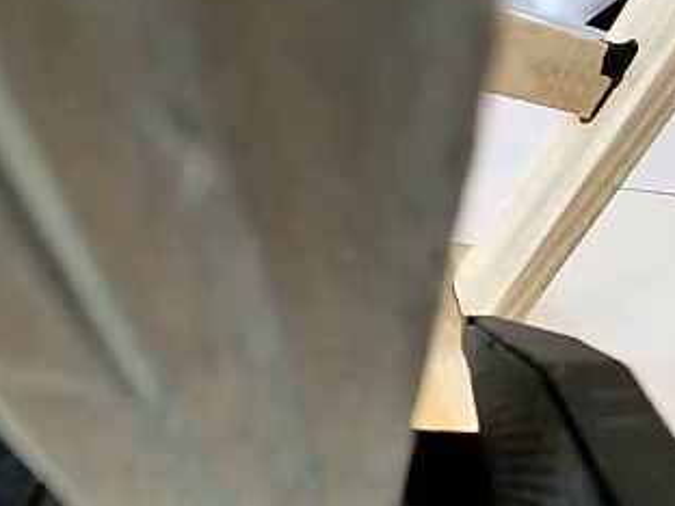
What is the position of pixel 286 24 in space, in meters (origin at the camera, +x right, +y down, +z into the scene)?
(-0.004, -0.016, 0.048)

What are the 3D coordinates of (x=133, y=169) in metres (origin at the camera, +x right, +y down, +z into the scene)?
(-0.015, -0.006, 0.049)

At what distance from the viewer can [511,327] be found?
3.52 inches

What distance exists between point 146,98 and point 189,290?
16 millimetres

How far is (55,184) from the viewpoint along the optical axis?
4.8 centimetres

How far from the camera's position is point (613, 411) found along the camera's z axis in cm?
6.6

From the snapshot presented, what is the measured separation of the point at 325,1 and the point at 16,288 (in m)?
0.032

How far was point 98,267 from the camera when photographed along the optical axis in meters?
0.051

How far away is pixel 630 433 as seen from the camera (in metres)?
0.064

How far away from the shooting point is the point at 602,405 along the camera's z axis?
6.7 cm

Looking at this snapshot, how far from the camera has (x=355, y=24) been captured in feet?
0.161

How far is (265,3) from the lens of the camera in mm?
47

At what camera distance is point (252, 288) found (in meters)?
0.055

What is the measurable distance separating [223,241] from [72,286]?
0.012m

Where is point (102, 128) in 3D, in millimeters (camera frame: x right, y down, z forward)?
(-17, -9, 47)
